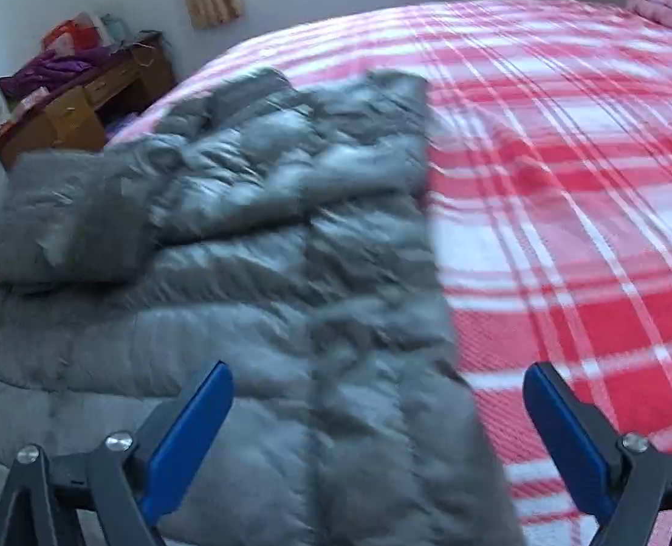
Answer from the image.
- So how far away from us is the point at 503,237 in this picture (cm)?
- 19.2 centimetres.
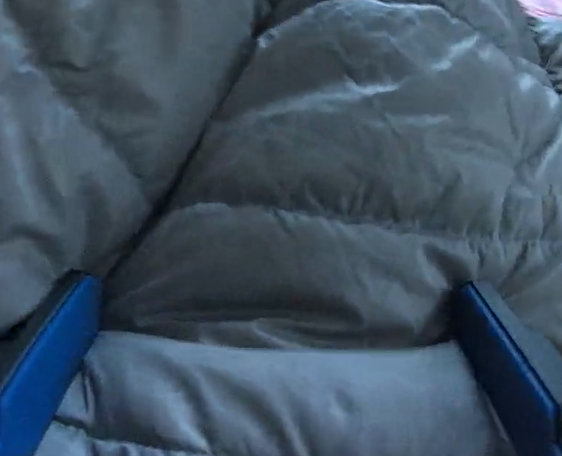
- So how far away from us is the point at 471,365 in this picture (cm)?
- 9.6 centimetres.
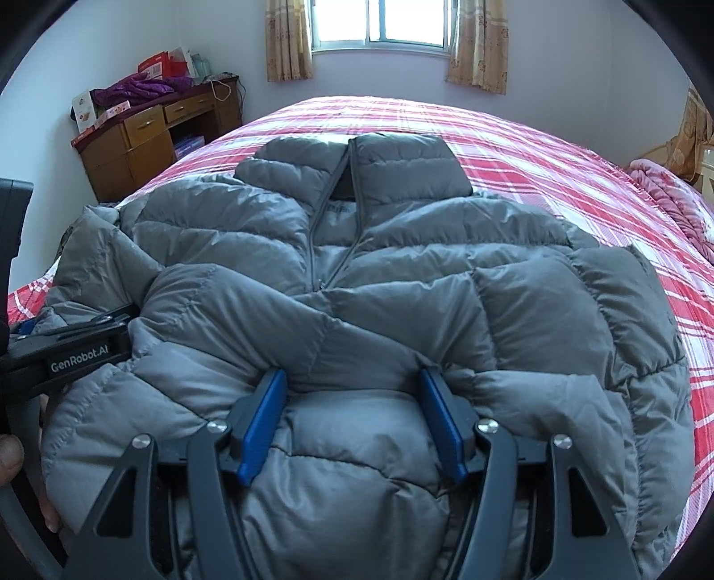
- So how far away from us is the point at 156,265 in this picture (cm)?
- 14.1 centimetres.
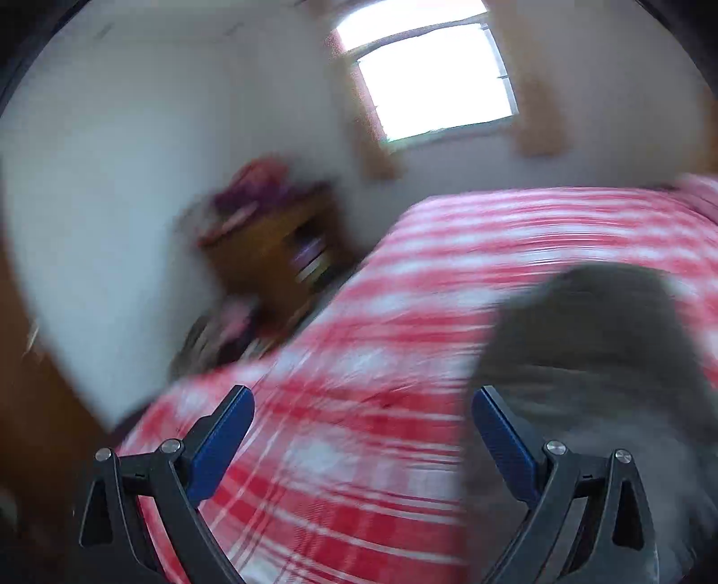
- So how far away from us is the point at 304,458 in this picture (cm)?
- 31.7 centimetres.
